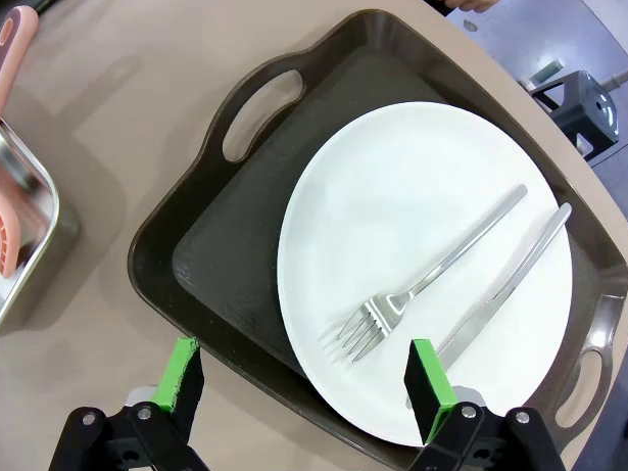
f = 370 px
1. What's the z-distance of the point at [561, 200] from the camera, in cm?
About 29.5 cm
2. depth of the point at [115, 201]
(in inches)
About 9.1 in
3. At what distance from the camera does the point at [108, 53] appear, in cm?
About 24.2 cm
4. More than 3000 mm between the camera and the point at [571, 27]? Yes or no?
No
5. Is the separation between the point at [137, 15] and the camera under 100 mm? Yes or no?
No
